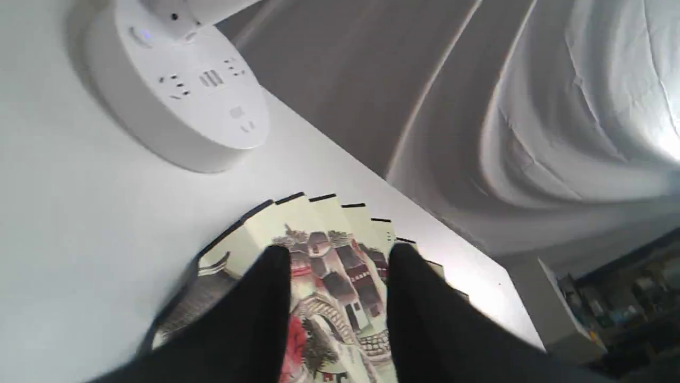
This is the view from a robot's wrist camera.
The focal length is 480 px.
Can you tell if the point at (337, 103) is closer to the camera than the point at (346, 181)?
Nope
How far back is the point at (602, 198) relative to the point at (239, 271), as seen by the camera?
2.12 metres more distance.
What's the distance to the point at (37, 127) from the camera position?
The depth is 0.25 metres.
